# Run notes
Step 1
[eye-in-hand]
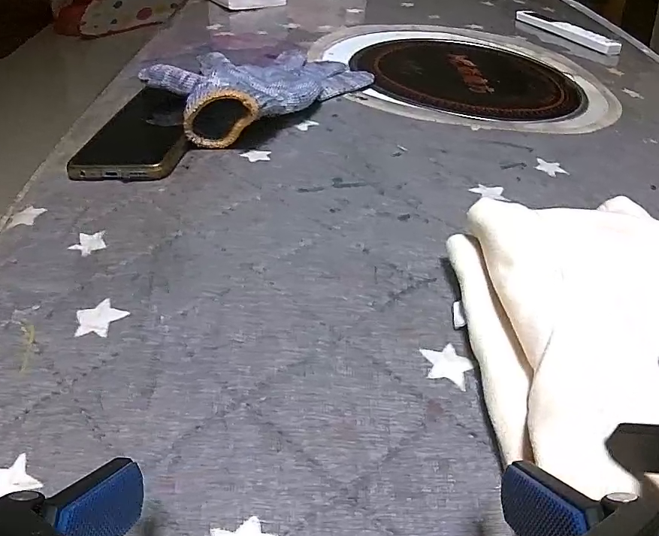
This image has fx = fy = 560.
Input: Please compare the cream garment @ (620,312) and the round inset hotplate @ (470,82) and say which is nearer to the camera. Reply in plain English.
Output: Of the two, the cream garment @ (620,312) and the round inset hotplate @ (470,82), the one nearest the camera is the cream garment.
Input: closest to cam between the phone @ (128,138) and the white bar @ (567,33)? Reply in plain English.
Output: Comparing the phone @ (128,138) and the white bar @ (567,33), the smaller distance from the camera belongs to the phone.
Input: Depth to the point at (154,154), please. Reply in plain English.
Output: From the lens, the point at (154,154) is about 34.8 centimeters away.
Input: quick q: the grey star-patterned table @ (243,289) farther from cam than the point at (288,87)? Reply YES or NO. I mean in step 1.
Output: NO.
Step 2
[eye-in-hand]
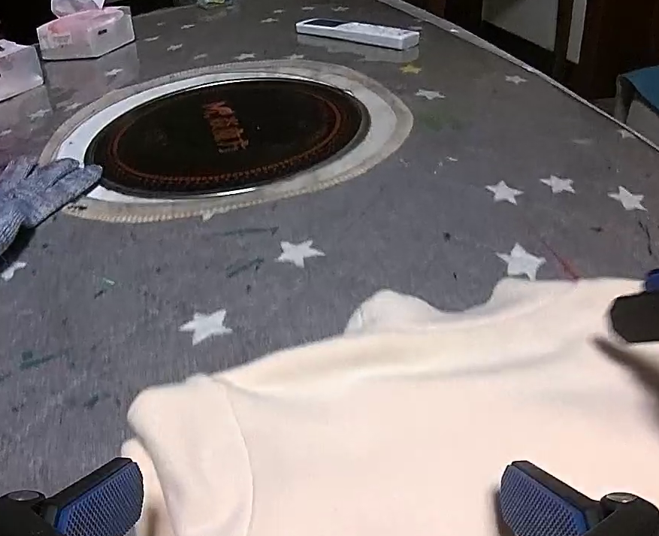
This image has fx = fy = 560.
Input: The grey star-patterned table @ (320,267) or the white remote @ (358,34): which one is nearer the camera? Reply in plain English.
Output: Between the grey star-patterned table @ (320,267) and the white remote @ (358,34), the one that comes first in depth is the grey star-patterned table.
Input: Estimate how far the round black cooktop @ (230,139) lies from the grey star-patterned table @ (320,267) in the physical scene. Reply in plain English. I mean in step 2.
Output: The distance from the grey star-patterned table @ (320,267) to the round black cooktop @ (230,139) is 19.0 centimeters.
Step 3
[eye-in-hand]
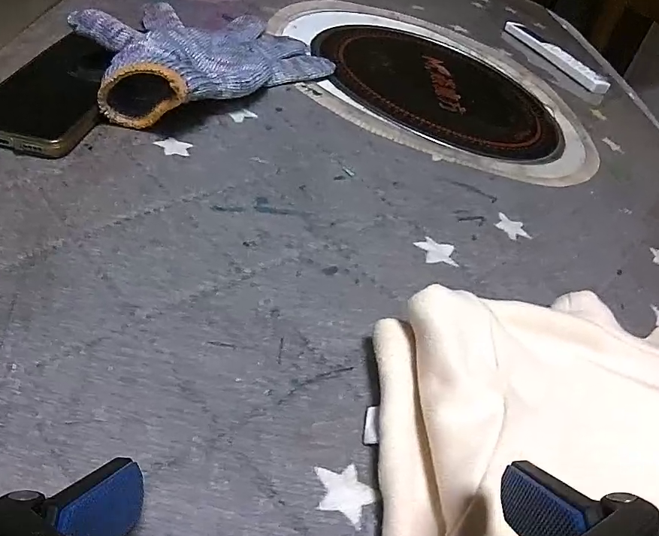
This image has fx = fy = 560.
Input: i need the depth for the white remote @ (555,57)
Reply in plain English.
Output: The picture puts the white remote @ (555,57) at a depth of 62.6 centimeters.
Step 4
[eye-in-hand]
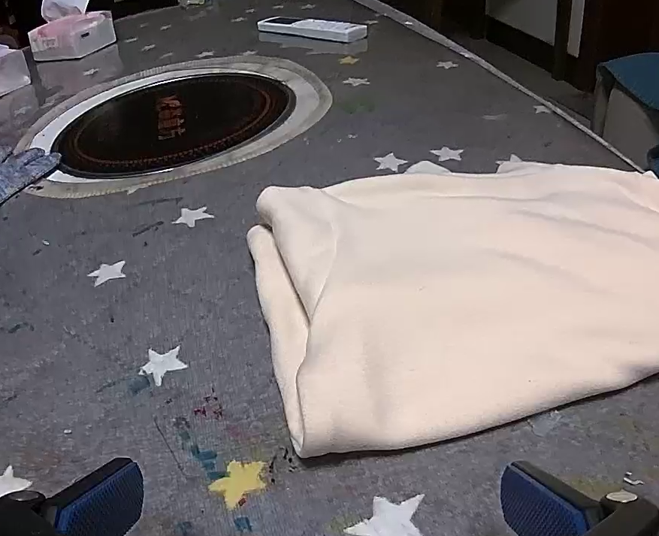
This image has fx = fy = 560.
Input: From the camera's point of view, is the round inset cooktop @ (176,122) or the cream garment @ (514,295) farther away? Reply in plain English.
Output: In terms of distance to the camera, between the cream garment @ (514,295) and the round inset cooktop @ (176,122) the larger belongs to the round inset cooktop.
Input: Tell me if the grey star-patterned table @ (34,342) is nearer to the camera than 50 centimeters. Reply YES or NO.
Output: YES.
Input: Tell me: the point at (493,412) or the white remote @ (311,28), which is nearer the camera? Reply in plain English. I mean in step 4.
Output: Of the point at (493,412) and the white remote @ (311,28), the one in front from the camera's view is the point at (493,412).
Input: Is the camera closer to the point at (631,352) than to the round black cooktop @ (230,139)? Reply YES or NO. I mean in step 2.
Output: YES.
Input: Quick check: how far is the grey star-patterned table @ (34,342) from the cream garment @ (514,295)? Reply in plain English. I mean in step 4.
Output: Measured point to point, the grey star-patterned table @ (34,342) and the cream garment @ (514,295) are 24.3 centimeters apart.
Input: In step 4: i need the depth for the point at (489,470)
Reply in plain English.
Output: Looking through the camera, the point at (489,470) is about 20.0 centimeters away.
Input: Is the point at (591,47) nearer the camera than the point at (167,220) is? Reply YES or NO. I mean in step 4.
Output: NO.
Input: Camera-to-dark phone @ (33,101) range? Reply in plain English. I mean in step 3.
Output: The camera's distance to the dark phone @ (33,101) comes out to 28.1 centimeters.
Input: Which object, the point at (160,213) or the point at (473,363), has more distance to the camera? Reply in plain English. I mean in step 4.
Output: Ranking the point at (160,213) and the point at (473,363) by depth, the farther comes out as the point at (160,213).
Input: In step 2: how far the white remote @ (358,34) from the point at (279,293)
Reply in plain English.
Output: Straight-line distance, the white remote @ (358,34) to the point at (279,293): 45.5 centimeters.
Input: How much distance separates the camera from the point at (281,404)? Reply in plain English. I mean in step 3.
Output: From the lens, the point at (281,404) is about 19.7 centimeters away.
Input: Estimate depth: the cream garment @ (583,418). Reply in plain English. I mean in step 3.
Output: In camera coordinates, the cream garment @ (583,418) has a depth of 19.9 centimeters.
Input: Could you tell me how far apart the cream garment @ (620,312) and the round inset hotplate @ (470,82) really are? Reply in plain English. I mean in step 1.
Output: As the crow flies, the cream garment @ (620,312) to the round inset hotplate @ (470,82) is 34.9 centimeters.
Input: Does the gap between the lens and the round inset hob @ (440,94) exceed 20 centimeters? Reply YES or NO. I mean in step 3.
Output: YES.
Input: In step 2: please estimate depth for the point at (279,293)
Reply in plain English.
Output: The distance from the camera to the point at (279,293) is 27.2 centimeters.
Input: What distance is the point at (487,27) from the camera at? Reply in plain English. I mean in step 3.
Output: From the lens, the point at (487,27) is about 66.4 centimeters away.
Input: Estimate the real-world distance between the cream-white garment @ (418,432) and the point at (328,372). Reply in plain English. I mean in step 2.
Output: The cream-white garment @ (418,432) and the point at (328,372) sit about 4.1 centimeters from each other.
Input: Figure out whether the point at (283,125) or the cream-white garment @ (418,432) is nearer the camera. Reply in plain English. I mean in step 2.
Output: Out of the cream-white garment @ (418,432) and the point at (283,125), closest to the camera is the cream-white garment @ (418,432).
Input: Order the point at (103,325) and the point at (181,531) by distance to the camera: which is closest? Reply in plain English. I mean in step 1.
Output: The nearer to the camera, of the point at (103,325) and the point at (181,531), is the point at (181,531).
